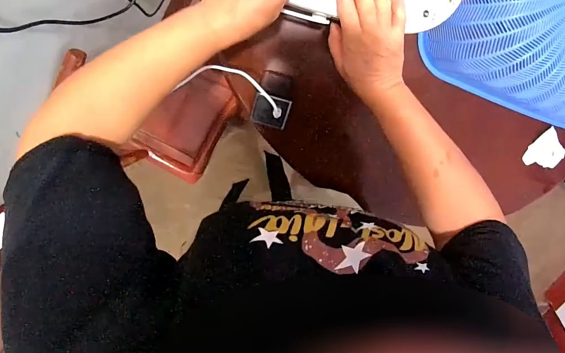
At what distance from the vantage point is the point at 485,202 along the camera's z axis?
1.099ft

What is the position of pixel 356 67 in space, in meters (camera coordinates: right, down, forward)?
(0.086, -0.122, 0.374)

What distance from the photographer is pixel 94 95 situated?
0.264 metres

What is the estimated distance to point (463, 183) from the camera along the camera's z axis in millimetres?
349

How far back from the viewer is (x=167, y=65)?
0.293m

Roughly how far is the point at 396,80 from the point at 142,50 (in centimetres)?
28.2

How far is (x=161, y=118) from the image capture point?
2.998ft

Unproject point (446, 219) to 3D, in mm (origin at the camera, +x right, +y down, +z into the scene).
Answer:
(180, 51, 346)

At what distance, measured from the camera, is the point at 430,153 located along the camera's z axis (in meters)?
0.366

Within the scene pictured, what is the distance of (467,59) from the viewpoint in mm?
465

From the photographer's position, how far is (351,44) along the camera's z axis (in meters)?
0.356

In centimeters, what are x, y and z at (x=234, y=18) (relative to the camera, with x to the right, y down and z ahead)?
(-4.4, -14.6, 29.4)

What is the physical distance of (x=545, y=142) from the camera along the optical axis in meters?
0.617
